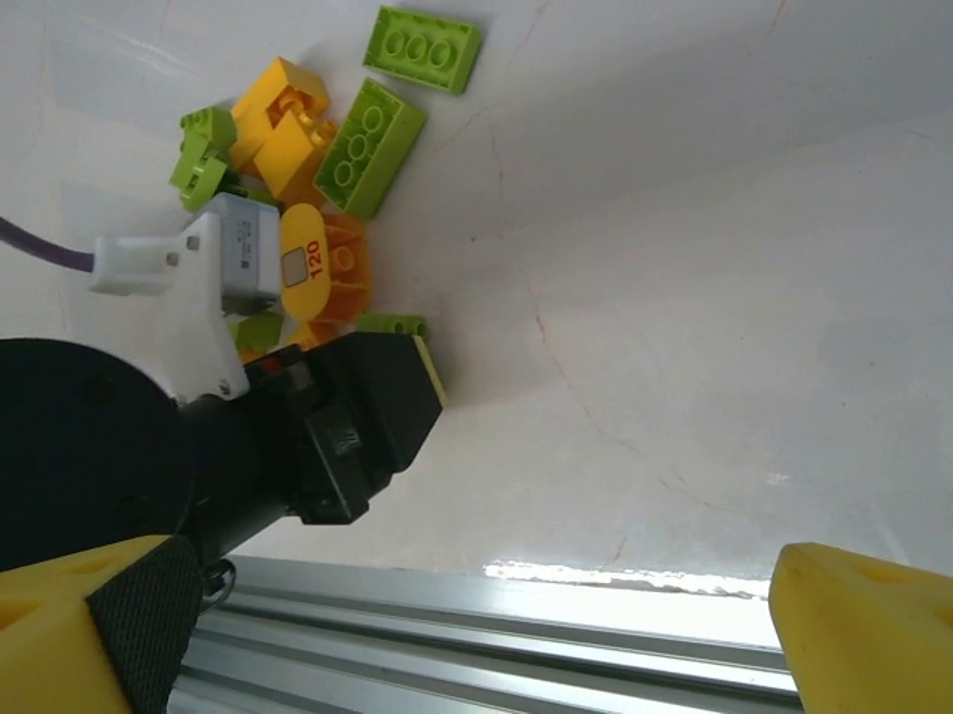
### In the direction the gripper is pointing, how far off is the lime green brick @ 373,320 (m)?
About 0.22m.

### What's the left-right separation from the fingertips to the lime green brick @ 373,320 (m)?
0.06m to the left.

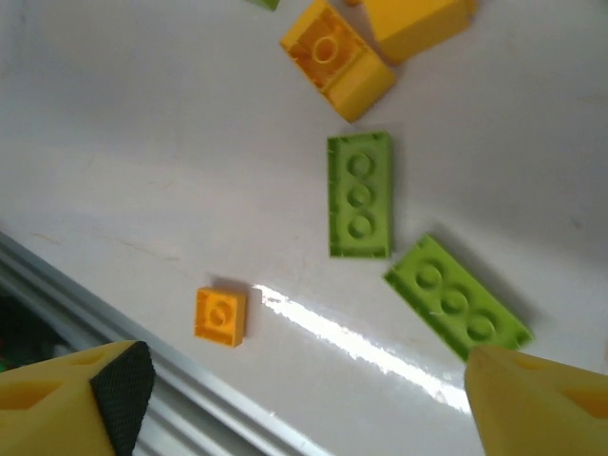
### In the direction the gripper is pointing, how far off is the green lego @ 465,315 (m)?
About 0.07m.

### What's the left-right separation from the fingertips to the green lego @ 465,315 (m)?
0.07m to the right.

